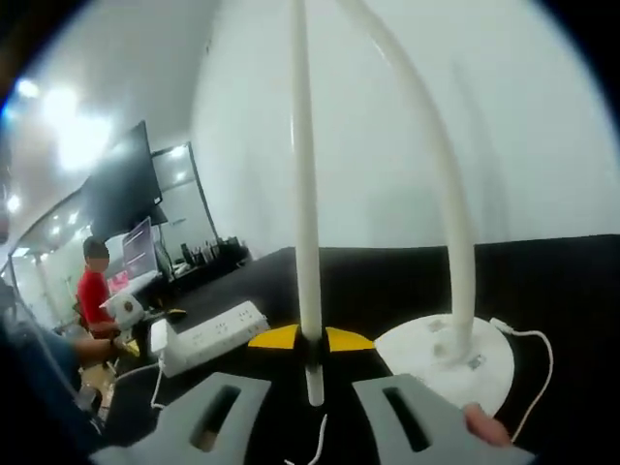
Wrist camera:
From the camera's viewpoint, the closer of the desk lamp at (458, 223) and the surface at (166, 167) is the desk lamp at (458, 223).
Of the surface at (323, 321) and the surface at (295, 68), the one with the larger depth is the surface at (323, 321).
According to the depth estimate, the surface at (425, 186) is 34.7 centimeters from the camera.
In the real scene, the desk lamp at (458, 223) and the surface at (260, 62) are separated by 85.9 centimeters, point to point.
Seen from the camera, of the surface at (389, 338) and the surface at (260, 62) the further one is the surface at (260, 62).
